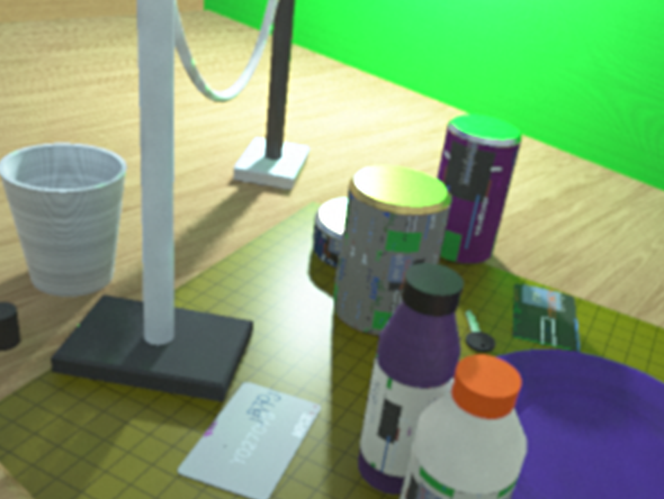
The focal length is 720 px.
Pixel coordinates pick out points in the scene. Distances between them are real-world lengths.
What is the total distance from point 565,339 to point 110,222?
1.163 ft

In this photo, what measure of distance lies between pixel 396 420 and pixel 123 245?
324 mm

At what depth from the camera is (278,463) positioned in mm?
419

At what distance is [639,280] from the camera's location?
2.179ft

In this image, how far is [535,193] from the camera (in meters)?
0.816

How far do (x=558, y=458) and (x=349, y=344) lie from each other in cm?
16.7

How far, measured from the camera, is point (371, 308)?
0.523 meters

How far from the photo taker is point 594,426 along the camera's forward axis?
0.468 metres

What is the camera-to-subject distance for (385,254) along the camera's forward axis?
0.500 metres

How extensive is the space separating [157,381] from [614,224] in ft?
1.742

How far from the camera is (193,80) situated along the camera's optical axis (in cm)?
46.6

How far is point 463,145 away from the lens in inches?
23.45

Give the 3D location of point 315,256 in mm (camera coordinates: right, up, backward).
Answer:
(-13, -7, -632)

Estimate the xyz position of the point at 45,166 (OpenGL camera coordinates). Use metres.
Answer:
(-0.208, 0.060, -0.555)

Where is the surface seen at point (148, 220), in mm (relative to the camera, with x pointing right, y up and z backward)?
(-107, 17, -437)

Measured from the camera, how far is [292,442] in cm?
43.5
